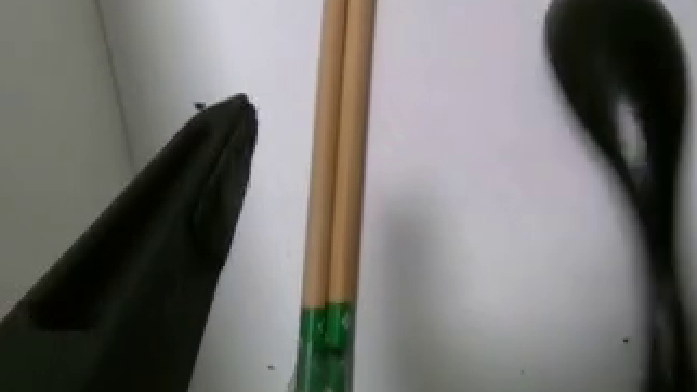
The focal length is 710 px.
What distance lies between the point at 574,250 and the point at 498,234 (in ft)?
0.071

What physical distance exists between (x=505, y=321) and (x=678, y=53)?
0.091m

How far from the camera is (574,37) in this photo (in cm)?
19.1

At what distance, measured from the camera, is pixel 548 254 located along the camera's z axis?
0.193m

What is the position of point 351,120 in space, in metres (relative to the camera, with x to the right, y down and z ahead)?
(0.001, -0.022, 0.208)

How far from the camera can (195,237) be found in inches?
4.03

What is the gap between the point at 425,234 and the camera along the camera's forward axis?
20.2 cm

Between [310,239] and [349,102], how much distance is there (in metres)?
0.041

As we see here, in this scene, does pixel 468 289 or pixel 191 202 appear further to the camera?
pixel 468 289

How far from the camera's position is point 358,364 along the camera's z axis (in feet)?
0.670

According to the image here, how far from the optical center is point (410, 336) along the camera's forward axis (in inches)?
7.91

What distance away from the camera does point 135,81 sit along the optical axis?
22.9 centimetres

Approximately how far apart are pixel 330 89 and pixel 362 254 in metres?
0.049

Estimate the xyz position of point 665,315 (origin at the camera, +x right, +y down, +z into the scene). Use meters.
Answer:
(0.086, 0.033, 0.183)

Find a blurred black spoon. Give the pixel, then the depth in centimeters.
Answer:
[624,94], 18.8 centimeters

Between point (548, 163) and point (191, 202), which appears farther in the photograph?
point (548, 163)

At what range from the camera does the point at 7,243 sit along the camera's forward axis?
16.4 cm
